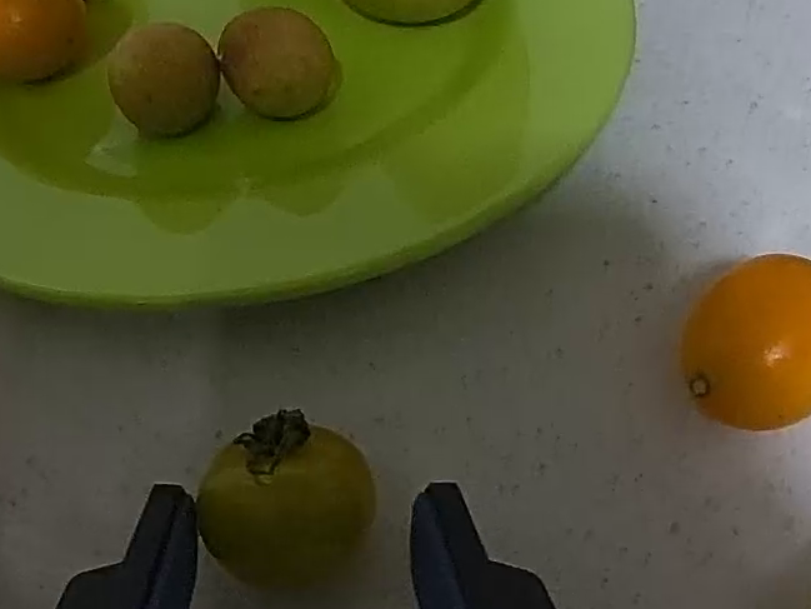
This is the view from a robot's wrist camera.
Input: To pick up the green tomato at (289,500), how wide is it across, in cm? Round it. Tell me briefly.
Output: About 3 centimeters.
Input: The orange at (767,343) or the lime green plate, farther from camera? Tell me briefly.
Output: The lime green plate is farther.
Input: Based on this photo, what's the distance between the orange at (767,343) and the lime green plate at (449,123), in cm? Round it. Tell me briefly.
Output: About 9 centimeters, straight-line.
